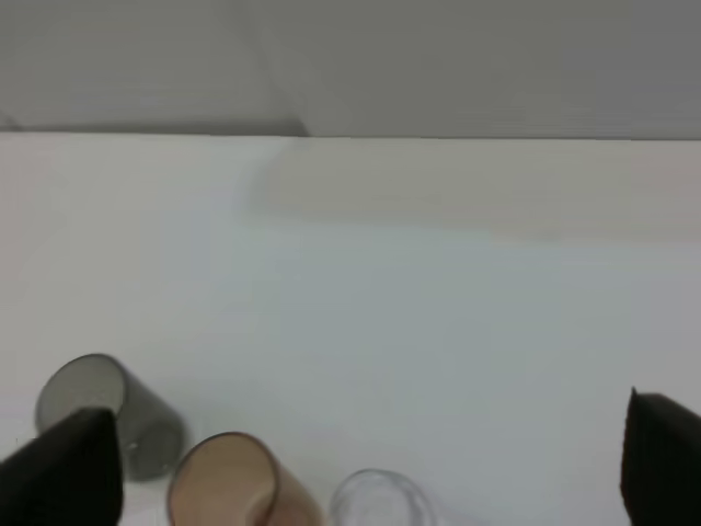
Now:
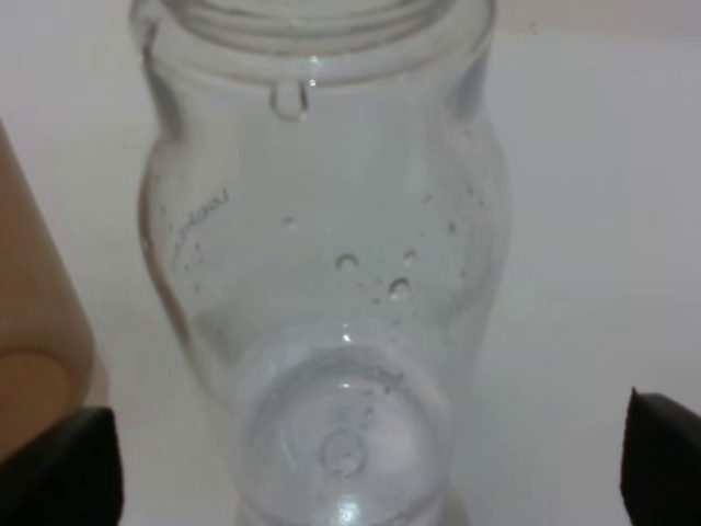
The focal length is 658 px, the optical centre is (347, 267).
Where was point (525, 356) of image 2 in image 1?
[479, 500]
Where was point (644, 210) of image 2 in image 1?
[557, 395]
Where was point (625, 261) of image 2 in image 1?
[541, 434]
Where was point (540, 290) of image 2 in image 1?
[492, 457]
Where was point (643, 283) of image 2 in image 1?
[548, 450]
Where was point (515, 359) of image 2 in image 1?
[474, 502]
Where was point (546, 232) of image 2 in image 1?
[499, 414]
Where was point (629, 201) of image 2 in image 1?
[550, 388]
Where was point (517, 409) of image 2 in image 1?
out of view
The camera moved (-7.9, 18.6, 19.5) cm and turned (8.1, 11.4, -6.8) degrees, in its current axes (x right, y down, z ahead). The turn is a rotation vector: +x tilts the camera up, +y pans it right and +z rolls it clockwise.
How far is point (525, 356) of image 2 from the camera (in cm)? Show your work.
In image 1: (479, 500)
Lens distortion: small
Corrected for the turn = (479, 500) rotated by (-8.1, -11.4, 6.8) degrees = (315, 613)
Disparity in y = 613 − 356 = 257 px
Pixels from centre = 613 − 267 = 346 px
Depth = (focal length × move down − pixels from centre × move ahead) ÷ disparity = (658 × 18.6 − 346 × 19.5) ÷ 257 = (12238.8 − 6747) ÷ 257 = 5491.8 ÷ 257 = 21.4 cm
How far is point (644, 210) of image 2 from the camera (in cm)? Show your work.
In image 1: (557, 395)
Lens distortion: small
Corrected for the turn = (557, 395) rotated by (-8.1, -11.4, 6.8) degrees = (403, 504)
Disparity in y = 504 − 210 = 294 px
Pixels from centre = 504 − 267 = 237 px
Depth = (focal length × move down − pixels from centre × move ahead) ÷ disparity = (658 × 18.6 − 237 × 19.5) ÷ 294 = (12238.8 − 4621.5) ÷ 294 = 7617.3 ÷ 294 = 25.9 cm
